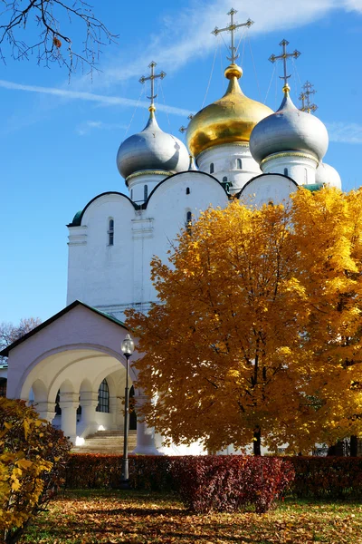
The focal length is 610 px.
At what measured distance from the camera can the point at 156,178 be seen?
1187 inches

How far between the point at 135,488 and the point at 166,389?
2.70 m

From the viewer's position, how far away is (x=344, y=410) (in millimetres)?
10852

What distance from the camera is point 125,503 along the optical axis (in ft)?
33.2

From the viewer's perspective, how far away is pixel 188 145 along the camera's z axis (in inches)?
1256

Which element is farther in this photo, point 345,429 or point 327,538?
point 345,429

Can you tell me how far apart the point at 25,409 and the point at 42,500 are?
55.2 inches

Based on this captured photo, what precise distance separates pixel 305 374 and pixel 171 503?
3.17 meters

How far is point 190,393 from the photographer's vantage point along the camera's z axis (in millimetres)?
10883

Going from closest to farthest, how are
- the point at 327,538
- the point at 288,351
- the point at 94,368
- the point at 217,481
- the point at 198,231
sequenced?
the point at 327,538, the point at 217,481, the point at 288,351, the point at 198,231, the point at 94,368

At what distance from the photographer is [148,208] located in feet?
86.6

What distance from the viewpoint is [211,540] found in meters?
6.48

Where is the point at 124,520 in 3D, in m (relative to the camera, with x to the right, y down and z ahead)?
(-0.73, 3.21, 7.86)

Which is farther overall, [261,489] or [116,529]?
[261,489]

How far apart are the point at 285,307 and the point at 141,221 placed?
1611cm

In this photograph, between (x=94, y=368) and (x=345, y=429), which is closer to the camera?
(x=345, y=429)

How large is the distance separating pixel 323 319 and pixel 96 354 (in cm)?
908

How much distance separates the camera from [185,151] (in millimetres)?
31422

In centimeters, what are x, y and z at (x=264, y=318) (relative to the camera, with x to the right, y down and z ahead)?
(146, 81, 1059)

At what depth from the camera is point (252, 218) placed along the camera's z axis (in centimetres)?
1216

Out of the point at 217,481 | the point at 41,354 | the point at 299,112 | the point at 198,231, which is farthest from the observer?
the point at 299,112

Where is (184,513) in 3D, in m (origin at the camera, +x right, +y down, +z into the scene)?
(0.04, 3.35, 8.45)

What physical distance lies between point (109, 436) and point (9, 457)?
1796 centimetres
